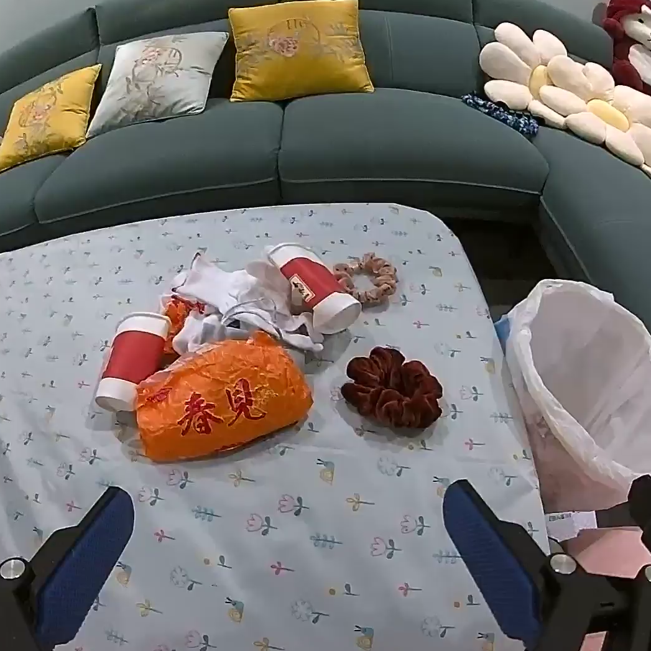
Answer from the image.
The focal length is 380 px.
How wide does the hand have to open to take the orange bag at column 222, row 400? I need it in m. 0.083 m
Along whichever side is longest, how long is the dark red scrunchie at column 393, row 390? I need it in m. 0.090 m
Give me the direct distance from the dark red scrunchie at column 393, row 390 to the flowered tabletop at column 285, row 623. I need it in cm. 20.3 cm
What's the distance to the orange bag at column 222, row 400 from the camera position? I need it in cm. 29.5 cm
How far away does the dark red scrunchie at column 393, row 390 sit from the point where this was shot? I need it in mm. 307 mm
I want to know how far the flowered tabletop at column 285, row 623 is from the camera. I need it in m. 0.236 m
